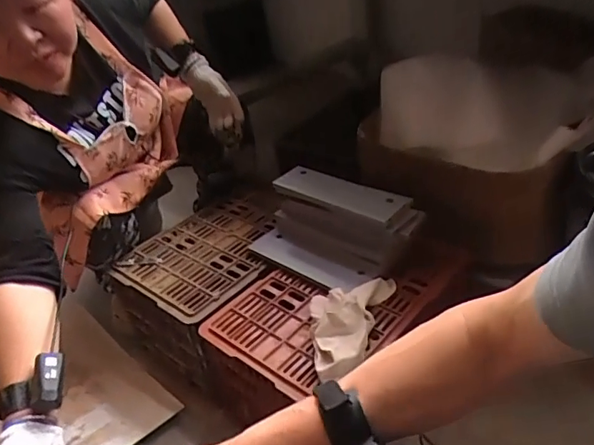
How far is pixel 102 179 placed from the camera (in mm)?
919

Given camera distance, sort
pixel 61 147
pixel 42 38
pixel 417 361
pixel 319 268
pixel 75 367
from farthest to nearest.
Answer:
pixel 75 367
pixel 319 268
pixel 61 147
pixel 42 38
pixel 417 361

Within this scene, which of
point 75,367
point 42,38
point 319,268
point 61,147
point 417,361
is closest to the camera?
point 417,361

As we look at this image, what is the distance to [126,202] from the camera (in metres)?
0.968

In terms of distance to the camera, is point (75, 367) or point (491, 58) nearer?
point (491, 58)

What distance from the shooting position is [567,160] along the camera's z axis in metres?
0.835

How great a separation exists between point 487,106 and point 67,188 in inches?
34.26

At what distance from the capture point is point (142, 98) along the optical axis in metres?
0.904

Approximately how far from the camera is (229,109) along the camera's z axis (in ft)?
3.352

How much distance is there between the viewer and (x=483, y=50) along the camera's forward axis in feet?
2.938

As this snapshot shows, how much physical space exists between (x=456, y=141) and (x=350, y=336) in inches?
27.58

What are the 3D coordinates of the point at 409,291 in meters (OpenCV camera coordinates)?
(0.203, 0.124, 0.881)

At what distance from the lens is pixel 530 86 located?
3.532ft

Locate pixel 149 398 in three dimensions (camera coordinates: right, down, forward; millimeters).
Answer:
(-292, 351, 1011)

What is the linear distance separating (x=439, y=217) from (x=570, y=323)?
1.949ft

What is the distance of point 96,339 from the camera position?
3.814 feet

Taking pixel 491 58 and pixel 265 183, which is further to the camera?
pixel 265 183

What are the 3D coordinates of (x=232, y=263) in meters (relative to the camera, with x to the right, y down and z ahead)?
(-0.125, 0.080, 0.987)

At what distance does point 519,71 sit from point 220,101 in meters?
0.628

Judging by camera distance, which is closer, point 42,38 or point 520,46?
point 42,38

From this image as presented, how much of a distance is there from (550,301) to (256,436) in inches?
10.15

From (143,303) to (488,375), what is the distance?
72.6cm

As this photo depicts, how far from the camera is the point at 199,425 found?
1086 millimetres
